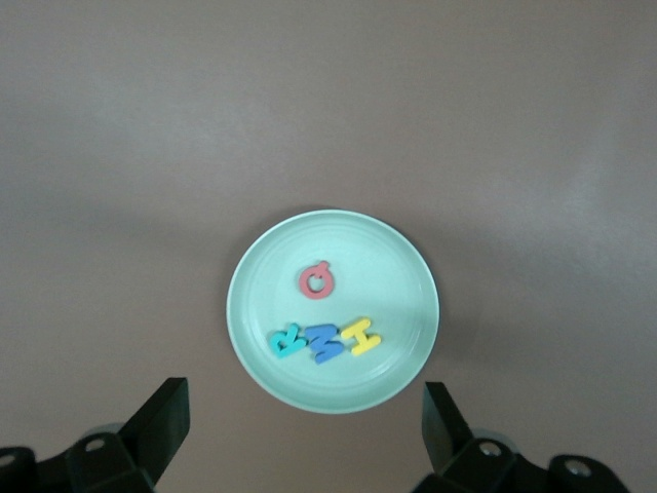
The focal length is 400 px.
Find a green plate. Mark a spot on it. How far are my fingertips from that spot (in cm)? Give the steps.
Where the fingertips would meet: pixel (306, 401), depth ≈ 16.4 cm
Green plate: pixel (384, 281), depth ≈ 38.8 cm
Ahead = object depth - fingertip depth = 38.8 - 16.4 = 22.4 cm
Right of the fingertips ≈ 6.2 cm
Down from the fingertips ≈ -3.2 cm
Straight-line distance = sqrt(ahead^2 + right^2 + down^2) = sqrt(22.4^2 + 6.2^2 + (-3.2)^2) = 23.5 cm
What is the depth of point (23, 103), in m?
0.37
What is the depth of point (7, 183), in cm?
38.3
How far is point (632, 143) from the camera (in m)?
0.36
